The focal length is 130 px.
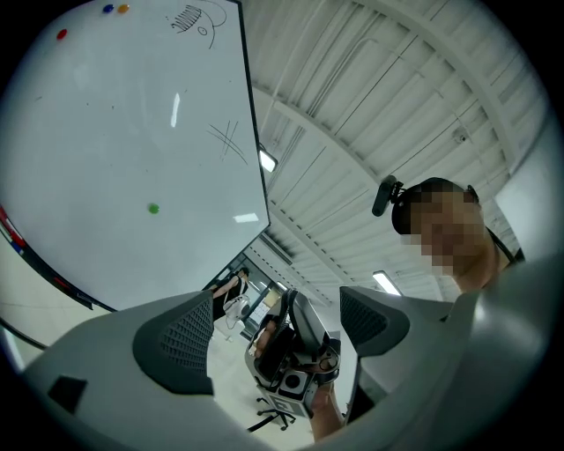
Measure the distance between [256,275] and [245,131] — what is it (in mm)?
5474

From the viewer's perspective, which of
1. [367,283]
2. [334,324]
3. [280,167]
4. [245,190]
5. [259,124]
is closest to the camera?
[245,190]

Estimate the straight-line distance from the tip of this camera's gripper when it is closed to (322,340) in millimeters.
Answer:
117

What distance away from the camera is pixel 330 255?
9.247ft

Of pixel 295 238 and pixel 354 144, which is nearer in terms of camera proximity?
pixel 354 144

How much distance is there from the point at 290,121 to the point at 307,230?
79.44 inches

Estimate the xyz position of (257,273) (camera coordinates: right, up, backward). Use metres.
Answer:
(-0.996, -2.050, -5.313)

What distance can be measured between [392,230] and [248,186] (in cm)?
206.6

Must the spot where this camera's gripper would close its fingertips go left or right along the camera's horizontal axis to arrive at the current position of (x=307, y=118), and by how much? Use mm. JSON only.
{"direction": "right", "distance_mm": 288}

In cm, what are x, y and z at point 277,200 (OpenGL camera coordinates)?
(-9.5, 51.6, -279.4)

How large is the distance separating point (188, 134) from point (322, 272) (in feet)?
12.38

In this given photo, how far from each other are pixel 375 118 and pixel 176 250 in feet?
6.40

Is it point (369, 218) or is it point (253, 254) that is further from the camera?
point (253, 254)

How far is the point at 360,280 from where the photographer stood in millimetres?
2708

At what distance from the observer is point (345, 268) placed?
9.110ft

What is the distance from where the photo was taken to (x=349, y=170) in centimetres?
153.3

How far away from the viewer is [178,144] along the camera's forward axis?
318 mm

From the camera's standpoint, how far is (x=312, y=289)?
14.624 ft

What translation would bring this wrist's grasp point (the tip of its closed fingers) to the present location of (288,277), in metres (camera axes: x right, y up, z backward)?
(0.257, -1.944, -4.727)

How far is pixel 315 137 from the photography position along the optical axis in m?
1.52

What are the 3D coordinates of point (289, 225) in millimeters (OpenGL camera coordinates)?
(173, -30, -2902)

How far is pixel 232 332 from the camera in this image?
3109mm

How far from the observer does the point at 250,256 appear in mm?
5092

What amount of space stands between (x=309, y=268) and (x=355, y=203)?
8.240 feet

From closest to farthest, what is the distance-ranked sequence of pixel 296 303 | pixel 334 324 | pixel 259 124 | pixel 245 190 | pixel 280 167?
1. pixel 296 303
2. pixel 245 190
3. pixel 259 124
4. pixel 280 167
5. pixel 334 324

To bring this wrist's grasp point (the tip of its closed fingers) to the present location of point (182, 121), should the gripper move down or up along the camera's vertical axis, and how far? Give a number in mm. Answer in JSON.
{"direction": "up", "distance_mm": 375}

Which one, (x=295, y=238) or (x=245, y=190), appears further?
(x=295, y=238)
